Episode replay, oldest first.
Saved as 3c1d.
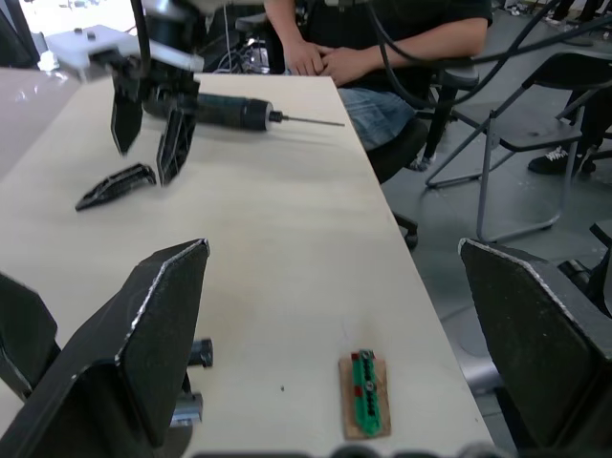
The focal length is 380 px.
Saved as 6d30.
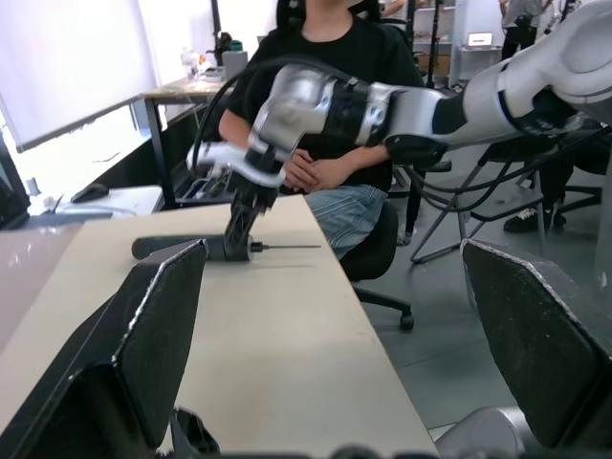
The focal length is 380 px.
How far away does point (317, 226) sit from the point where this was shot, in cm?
60.6 centimeters.
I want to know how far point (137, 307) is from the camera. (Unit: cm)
6.5 centimeters.
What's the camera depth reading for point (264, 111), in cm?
39.7 centimeters.
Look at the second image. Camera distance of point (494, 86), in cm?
31.6 centimeters.
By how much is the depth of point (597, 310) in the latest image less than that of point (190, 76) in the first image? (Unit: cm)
25.7 centimeters.
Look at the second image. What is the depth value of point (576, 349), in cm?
6.2 centimeters.
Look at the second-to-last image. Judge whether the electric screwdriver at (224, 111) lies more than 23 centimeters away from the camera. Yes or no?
Yes.
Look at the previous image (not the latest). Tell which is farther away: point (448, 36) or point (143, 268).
Point (448, 36).
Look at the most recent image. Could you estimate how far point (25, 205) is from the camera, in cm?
95.2 centimeters.
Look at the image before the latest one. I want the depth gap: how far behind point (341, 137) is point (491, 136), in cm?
73.7 centimeters.
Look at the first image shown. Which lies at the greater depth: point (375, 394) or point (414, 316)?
Point (414, 316).
